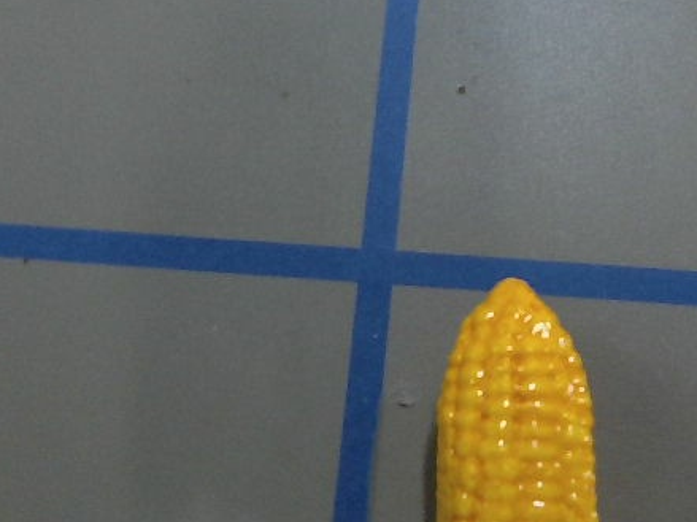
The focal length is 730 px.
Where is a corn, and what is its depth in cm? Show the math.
Location: (515, 456)
Edge pixels: (438, 439), (591, 439)
Size in the image = 591 - 438 = 153 px
Physical size ≈ 3.5 cm
Distance from the camera = focal length * physical size / size in the image = 730 * 3.5 / 153 = 16.7 cm
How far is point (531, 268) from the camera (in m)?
0.211
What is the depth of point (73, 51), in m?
0.230
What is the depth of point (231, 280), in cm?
21.1
